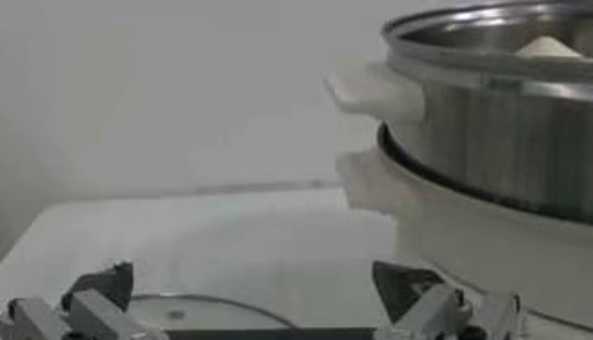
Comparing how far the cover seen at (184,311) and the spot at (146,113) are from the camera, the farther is the spot at (146,113).
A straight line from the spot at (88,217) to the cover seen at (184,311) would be 24.7 cm long.
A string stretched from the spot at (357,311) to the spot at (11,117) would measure 46.6 cm.
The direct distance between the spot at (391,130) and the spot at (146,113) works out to 39.8 cm.
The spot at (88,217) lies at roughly 66.7 cm from the camera.
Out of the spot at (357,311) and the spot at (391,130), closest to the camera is the spot at (391,130).
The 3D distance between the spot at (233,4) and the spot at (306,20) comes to 8.3 cm.
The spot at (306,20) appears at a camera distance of 66.7 cm.
